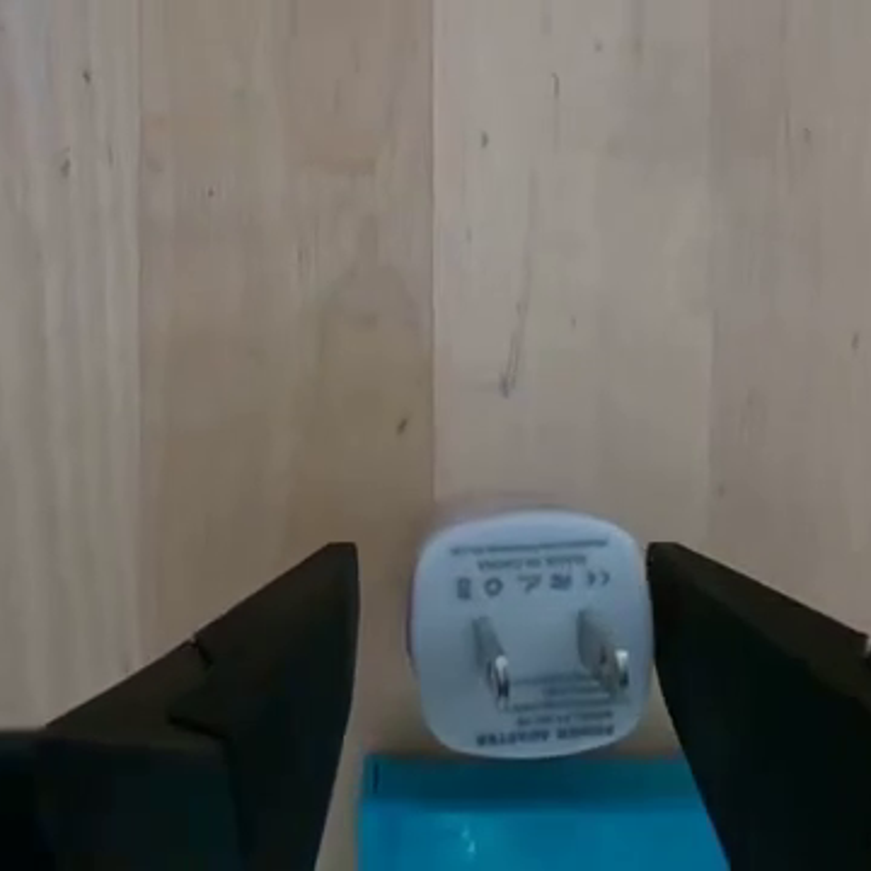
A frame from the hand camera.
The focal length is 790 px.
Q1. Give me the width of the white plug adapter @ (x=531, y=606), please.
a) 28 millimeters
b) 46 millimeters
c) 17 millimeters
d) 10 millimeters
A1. a

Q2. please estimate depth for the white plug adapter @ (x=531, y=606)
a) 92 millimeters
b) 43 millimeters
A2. a

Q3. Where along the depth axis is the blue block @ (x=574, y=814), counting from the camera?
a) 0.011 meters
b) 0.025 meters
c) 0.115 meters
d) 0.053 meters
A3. c

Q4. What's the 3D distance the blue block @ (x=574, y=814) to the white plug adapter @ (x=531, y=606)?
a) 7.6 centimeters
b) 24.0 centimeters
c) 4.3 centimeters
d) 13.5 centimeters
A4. c

